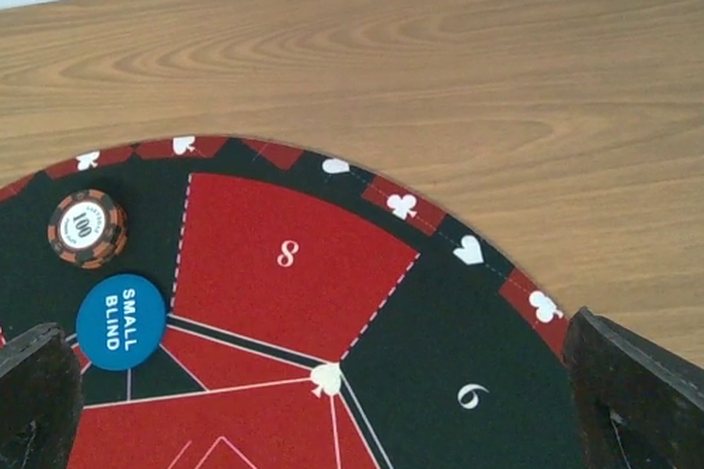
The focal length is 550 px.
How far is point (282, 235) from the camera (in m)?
0.293
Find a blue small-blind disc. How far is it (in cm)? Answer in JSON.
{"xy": [121, 321], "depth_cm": 28.4}
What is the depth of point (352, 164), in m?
0.305
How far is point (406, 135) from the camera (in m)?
0.307
